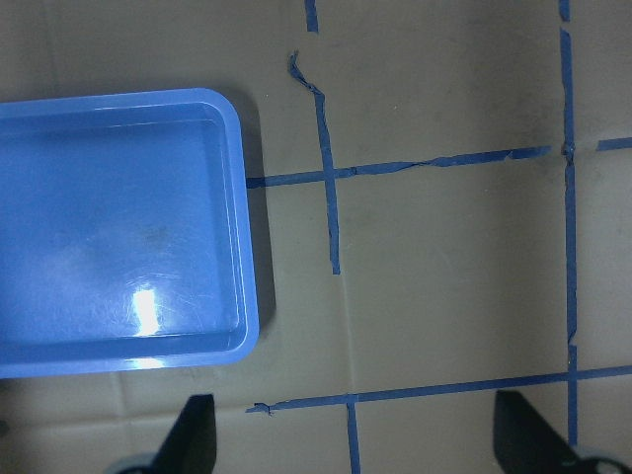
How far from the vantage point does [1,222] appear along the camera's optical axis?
46.3cm

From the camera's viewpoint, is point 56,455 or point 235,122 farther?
point 56,455

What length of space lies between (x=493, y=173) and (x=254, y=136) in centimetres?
23.9

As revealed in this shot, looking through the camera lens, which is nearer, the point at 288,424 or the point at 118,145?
the point at 118,145

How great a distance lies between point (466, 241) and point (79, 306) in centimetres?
40.5

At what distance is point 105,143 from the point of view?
1.479 ft

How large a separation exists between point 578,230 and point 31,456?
63.5 cm

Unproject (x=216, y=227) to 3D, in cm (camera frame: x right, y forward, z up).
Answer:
(-10.2, 46.4, 1.0)

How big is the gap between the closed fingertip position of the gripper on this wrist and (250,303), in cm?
29.4

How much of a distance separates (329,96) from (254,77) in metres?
0.074

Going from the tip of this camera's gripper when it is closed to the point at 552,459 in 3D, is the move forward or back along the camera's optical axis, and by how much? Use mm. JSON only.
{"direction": "back", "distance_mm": 50}

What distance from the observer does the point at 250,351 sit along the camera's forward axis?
1.474 ft

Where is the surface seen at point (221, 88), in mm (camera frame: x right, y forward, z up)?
(-93, 443, 143)

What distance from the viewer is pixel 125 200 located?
46.0cm

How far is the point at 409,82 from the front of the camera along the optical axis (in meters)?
0.442

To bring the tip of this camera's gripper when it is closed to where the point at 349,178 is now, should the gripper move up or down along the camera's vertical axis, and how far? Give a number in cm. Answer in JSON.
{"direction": "up", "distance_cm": 11.6}

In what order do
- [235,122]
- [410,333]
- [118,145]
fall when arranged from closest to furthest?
[235,122] → [118,145] → [410,333]

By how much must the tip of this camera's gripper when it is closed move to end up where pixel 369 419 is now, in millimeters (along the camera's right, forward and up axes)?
(44, 336, -139)

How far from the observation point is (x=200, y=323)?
1.574 feet

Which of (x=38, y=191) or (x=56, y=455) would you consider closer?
(x=38, y=191)

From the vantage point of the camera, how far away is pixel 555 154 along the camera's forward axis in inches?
17.80

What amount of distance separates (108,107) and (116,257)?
0.488 feet

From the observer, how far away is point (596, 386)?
0.490 meters

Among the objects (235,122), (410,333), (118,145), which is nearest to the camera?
(235,122)

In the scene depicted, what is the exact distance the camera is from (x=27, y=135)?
449 millimetres

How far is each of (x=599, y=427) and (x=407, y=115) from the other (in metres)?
0.397

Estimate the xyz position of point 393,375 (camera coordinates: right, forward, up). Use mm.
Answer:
(80, 489, -148)
